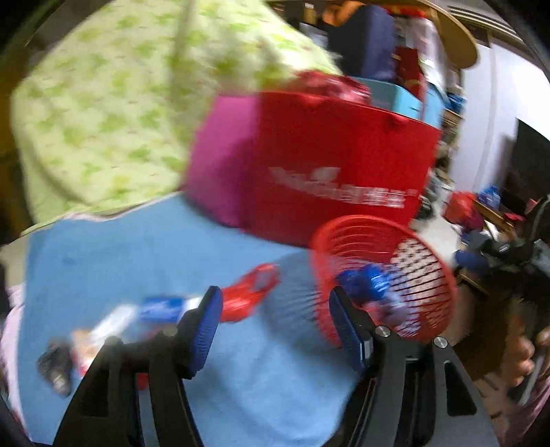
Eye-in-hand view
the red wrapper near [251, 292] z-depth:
0.337 meters.
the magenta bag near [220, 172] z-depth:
0.479 meters.
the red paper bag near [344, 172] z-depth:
0.314 meters.
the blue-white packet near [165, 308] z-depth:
0.286 meters.
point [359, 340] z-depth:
0.071 meters.
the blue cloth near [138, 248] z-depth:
0.454 meters.
